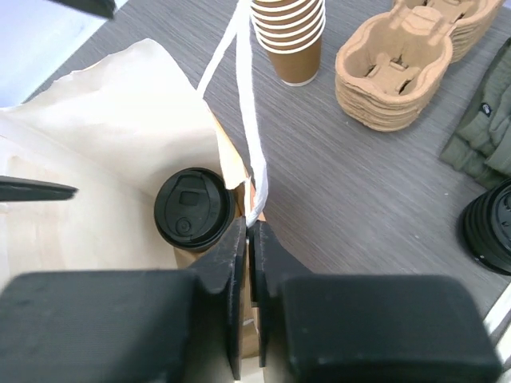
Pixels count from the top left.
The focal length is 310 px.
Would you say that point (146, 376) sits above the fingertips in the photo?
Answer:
no
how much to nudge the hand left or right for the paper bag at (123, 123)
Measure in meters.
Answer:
left 0.104 meters
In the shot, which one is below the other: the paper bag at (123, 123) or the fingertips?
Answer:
the fingertips
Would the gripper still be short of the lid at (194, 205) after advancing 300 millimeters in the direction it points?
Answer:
no
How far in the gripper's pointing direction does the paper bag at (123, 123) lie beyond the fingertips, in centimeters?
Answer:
about 11.8 centimeters
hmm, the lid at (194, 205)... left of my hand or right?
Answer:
left
